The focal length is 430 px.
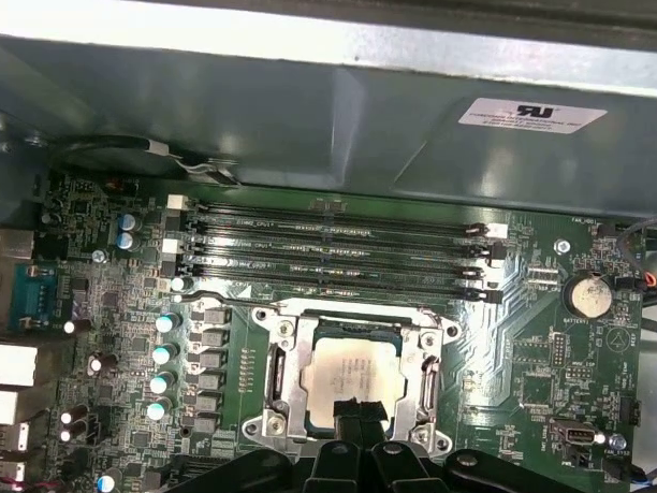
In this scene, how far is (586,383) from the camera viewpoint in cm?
20.9

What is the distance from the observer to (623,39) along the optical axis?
64mm

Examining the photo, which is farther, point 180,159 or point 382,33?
point 180,159

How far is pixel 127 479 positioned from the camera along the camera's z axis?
20.6cm

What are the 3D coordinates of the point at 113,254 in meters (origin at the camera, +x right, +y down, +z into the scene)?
(-0.108, 0.004, 0.212)

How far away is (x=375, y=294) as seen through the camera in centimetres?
21.0

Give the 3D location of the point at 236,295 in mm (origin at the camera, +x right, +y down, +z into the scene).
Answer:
(-45, 25, 211)

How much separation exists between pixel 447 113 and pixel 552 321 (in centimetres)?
15.1

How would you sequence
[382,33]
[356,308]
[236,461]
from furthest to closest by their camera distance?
[356,308], [236,461], [382,33]

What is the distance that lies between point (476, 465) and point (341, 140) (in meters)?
0.10

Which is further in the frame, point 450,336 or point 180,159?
point 450,336

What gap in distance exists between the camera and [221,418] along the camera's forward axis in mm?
208

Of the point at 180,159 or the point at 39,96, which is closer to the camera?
the point at 39,96

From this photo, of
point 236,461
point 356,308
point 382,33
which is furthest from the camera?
point 356,308

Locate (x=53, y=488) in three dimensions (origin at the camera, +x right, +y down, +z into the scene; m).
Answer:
(-0.129, 0.113, 0.196)

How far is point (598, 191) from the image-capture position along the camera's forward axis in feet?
0.56

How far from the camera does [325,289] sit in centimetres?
21.0

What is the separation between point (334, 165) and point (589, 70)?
4.53 inches

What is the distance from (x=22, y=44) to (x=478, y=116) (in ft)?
0.31

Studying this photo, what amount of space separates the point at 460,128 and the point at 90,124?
12.3 cm

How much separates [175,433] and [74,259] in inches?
3.94

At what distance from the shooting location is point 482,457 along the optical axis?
108mm

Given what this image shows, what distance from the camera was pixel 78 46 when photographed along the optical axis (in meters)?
0.07
